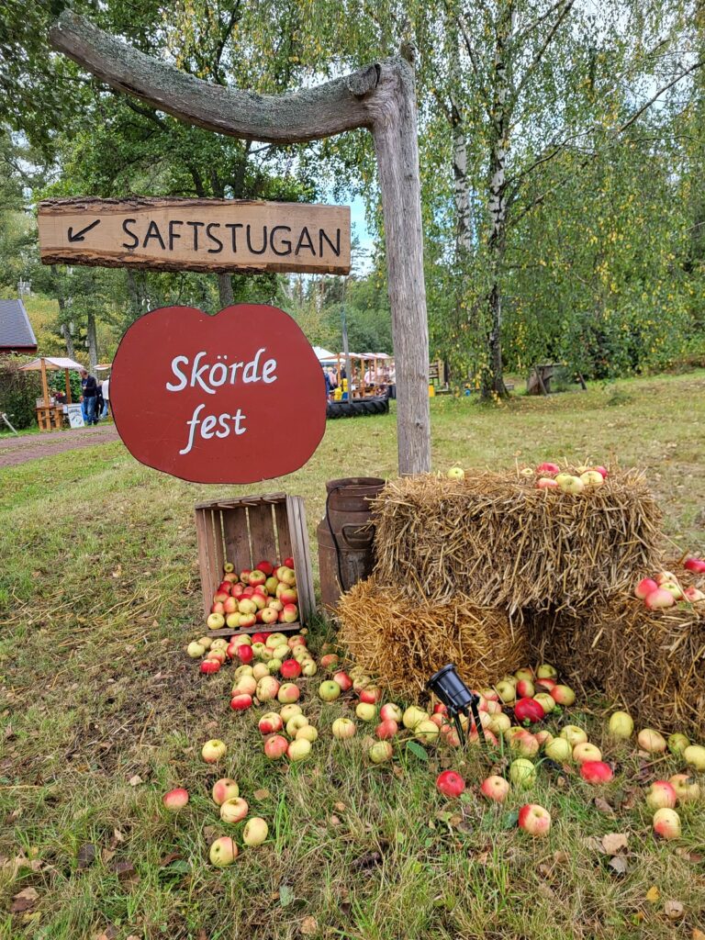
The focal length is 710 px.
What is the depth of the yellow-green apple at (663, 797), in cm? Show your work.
Endpoints: (646, 797), (677, 797)
Actual size ≈ 8.0 cm
Size in pixels = 677 − 646 = 31 px
Distance from the camera = focal length × actual size ÷ size in pixels = 710 × 8.0 ÷ 31 = 183.2 cm
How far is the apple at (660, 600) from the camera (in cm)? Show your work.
Endpoints: (644, 599), (675, 599)
Actual size ≈ 9.0 cm
Size in pixels = 675 − 644 = 31 px
Distance from the camera = focal length × actual size ÷ size in pixels = 710 × 9.0 ÷ 31 = 206.1 cm
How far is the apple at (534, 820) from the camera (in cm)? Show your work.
Endpoints: (517, 820), (551, 820)
Actual size ≈ 8.4 cm
Size in pixels = 551 − 517 = 34 px
Distance from the camera = focal length × actual size ÷ size in pixels = 710 × 8.4 ÷ 34 = 175.4 cm
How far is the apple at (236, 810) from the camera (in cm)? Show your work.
Endpoints: (220, 810), (248, 810)
Actual size ≈ 8.1 cm
Size in pixels = 248 − 220 = 28 px
Distance from the camera = focal length × actual size ÷ size in pixels = 710 × 8.1 ÷ 28 = 205.4 cm
